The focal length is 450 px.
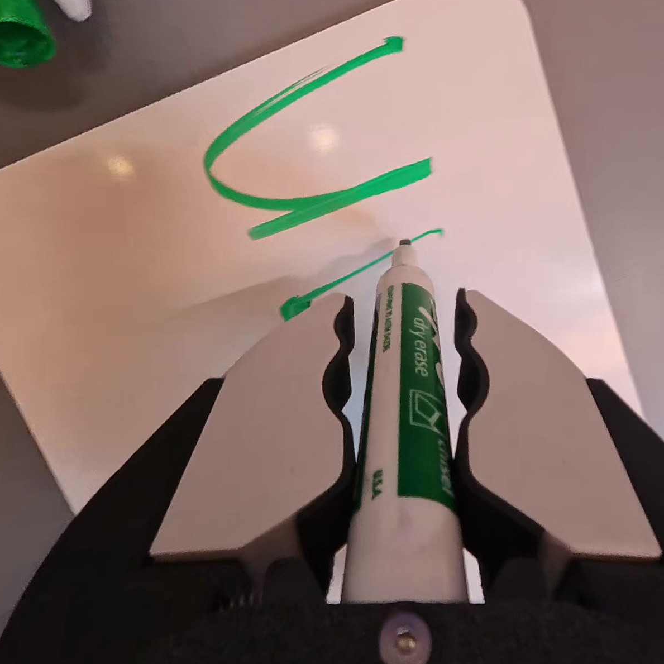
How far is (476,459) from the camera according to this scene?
0.239 ft

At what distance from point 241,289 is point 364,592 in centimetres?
13.3

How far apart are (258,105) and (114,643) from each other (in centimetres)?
15.7

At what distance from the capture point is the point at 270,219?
6.72 inches

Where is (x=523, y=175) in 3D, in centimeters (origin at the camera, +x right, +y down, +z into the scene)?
(7.0, -5.6, 15.0)

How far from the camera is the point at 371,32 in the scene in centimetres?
15.2

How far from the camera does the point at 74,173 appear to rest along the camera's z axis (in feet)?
0.597

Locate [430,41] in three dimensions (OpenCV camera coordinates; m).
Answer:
(0.036, -0.099, 0.149)

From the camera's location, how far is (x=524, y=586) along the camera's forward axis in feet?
0.179

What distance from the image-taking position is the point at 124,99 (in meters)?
0.174

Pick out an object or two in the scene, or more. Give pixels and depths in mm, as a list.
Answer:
- small white whiteboard [101,284]: 188 mm

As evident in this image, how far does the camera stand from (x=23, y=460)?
0.688ft

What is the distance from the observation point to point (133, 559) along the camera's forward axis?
0.221 feet
